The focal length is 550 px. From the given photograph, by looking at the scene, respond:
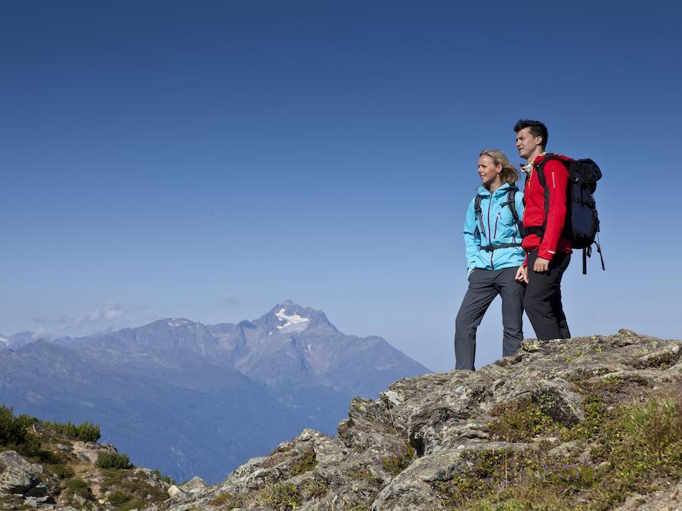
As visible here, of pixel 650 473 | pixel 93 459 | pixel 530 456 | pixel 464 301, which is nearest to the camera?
pixel 650 473

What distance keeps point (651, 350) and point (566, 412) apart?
2308 mm

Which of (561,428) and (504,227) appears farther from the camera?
(504,227)

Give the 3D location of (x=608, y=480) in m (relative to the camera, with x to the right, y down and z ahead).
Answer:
(2.51, 2.12, 5.11)

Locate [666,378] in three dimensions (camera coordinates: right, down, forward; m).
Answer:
(3.91, 1.48, 6.53)

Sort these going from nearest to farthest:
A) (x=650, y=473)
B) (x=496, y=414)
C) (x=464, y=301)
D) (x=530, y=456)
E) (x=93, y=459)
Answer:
(x=650, y=473), (x=530, y=456), (x=496, y=414), (x=464, y=301), (x=93, y=459)

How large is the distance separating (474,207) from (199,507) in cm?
701

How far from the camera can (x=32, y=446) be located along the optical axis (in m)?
17.6

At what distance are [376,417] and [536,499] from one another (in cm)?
429

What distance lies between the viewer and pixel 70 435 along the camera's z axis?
21072 mm

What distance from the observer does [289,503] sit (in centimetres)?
787

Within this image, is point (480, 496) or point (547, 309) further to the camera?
point (547, 309)

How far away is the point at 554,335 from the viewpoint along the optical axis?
8832 millimetres

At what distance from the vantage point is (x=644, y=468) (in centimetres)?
506

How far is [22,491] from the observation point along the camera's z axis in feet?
46.6

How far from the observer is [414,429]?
7.55m

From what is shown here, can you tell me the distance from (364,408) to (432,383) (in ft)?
4.08

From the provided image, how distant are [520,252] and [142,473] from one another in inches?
610

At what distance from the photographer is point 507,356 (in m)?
9.29

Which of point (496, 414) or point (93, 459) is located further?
point (93, 459)

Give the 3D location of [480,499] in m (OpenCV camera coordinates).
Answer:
(1.39, 2.43, 5.43)

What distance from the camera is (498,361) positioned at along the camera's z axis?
900cm

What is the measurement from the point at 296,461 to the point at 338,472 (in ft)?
6.70
